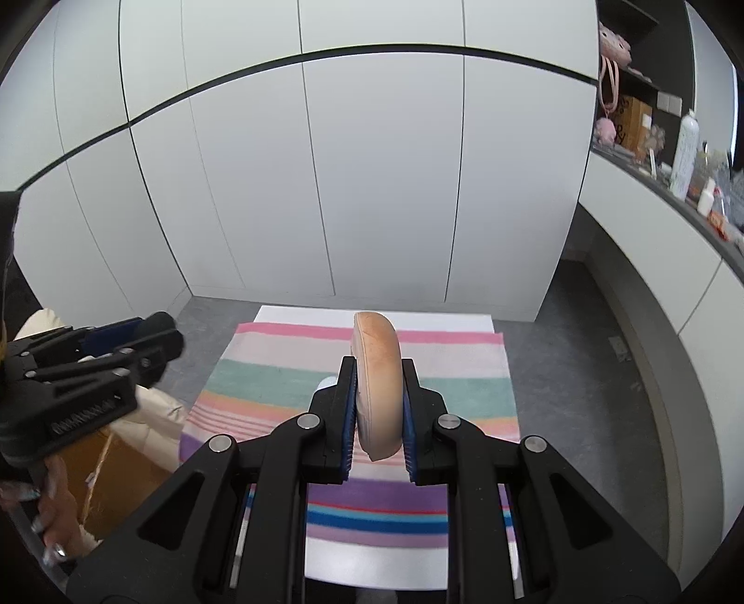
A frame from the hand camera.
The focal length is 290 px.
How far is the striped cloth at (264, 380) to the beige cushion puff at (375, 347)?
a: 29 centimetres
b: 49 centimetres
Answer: b: 49 centimetres
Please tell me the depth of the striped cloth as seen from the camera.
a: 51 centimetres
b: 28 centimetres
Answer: a: 51 centimetres
